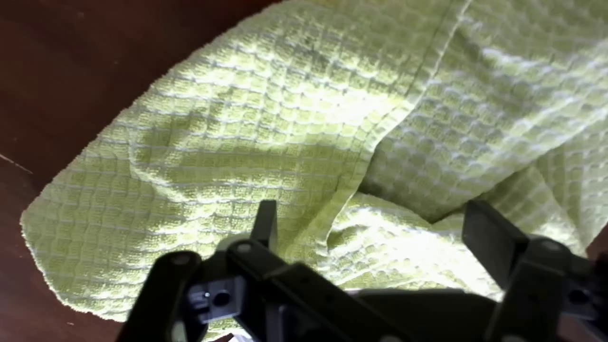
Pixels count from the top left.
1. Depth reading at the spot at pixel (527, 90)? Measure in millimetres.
177
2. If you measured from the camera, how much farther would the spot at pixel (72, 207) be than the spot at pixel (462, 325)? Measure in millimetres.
113
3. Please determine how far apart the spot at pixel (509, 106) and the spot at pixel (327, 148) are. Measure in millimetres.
96
